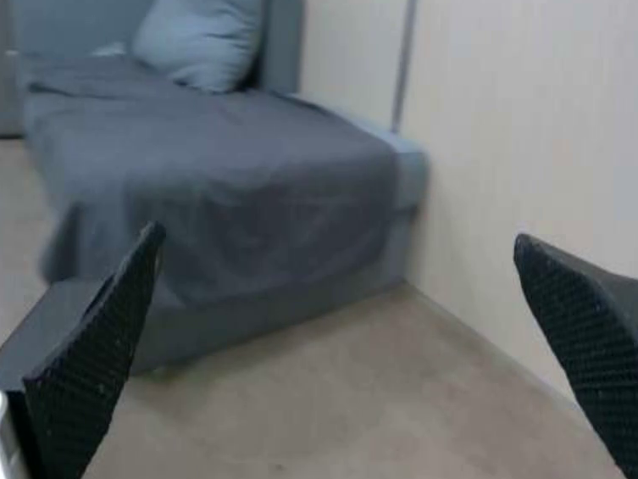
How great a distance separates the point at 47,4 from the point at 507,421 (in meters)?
1.819

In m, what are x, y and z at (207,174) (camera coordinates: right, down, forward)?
(-0.190, -0.083, 0.709)

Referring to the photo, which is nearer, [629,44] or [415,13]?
[629,44]

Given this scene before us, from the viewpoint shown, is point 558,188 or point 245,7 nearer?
point 558,188

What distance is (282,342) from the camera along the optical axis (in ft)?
2.984

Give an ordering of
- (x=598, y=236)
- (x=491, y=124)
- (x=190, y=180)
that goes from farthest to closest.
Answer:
(x=491, y=124)
(x=598, y=236)
(x=190, y=180)

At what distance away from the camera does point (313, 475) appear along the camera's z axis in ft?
2.124

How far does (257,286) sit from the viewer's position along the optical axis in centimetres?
82.7

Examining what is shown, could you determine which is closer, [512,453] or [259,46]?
[512,453]

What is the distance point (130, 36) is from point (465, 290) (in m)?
1.507

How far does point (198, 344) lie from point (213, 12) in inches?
32.02

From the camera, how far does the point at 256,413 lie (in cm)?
73.8

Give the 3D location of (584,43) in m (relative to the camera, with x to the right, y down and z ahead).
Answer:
(0.501, -0.277, 0.800)

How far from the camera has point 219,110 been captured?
1.069 meters

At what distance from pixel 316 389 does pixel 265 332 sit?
0.584 feet

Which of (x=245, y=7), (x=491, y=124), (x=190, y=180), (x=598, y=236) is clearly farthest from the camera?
(x=245, y=7)

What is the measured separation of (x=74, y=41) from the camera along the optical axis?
1613mm

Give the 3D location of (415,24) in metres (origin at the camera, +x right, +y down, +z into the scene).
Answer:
(0.244, -0.408, 1.070)

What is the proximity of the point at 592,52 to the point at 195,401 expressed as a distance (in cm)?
87.9

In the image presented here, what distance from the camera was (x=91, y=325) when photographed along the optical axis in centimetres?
8.5

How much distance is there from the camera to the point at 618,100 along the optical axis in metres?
0.770

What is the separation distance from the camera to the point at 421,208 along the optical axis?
111.8cm

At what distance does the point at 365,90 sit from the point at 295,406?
739 mm
